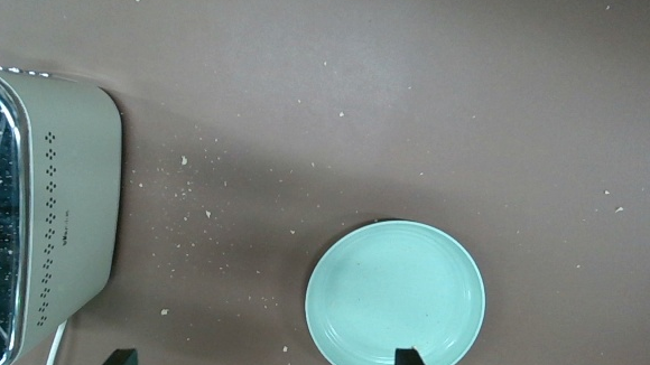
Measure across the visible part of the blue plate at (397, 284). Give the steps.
True size ≈ 19.9 cm
Edge pixels: (308, 319), (482, 284)
Apparent size = sqrt((482 - 308)^2 + (319 - 284)^2) = 177 px
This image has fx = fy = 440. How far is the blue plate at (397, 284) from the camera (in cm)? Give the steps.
Depth = focal length * true size / apparent size = 440 * 19.9 / 177 = 49.5 cm
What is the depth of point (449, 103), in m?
0.464
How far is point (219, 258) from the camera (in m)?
0.507
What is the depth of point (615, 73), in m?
0.451
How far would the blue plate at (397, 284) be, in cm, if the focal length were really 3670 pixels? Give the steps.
Depth = focal length * true size / apparent size = 3670 * 19.9 / 177 = 412.6 cm
